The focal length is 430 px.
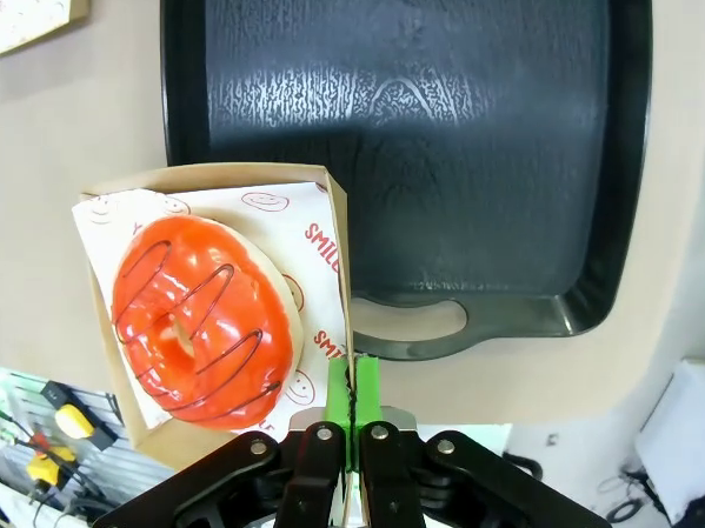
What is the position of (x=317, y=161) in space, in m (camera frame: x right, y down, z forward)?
(-0.021, -0.062, 0.252)

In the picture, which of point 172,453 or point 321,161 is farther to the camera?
point 321,161

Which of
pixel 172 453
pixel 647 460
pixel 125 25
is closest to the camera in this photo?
pixel 172 453

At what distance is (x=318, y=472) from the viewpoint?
0.283ft

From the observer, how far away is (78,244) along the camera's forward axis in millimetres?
294

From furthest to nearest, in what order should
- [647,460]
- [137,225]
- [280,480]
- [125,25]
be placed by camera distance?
[647,460], [125,25], [137,225], [280,480]

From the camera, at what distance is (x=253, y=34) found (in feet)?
0.728

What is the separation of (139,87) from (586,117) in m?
0.290

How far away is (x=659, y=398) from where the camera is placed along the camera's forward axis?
1391mm

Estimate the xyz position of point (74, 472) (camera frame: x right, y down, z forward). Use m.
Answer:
(-0.520, 0.391, 0.614)

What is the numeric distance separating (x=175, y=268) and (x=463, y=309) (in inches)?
7.99

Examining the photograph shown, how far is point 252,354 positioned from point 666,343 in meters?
1.712

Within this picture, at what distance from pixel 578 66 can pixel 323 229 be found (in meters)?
0.197

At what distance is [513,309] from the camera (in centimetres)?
27.6

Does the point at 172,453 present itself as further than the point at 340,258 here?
Yes

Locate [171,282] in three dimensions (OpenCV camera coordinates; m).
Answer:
(-0.061, 0.006, 0.134)

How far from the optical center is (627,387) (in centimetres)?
31.5

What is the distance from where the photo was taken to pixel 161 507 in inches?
2.84

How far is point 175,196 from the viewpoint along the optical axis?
149 millimetres

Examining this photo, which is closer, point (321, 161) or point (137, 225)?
point (137, 225)

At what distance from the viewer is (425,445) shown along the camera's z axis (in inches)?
3.85

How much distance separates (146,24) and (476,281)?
0.280m

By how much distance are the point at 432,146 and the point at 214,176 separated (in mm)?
141
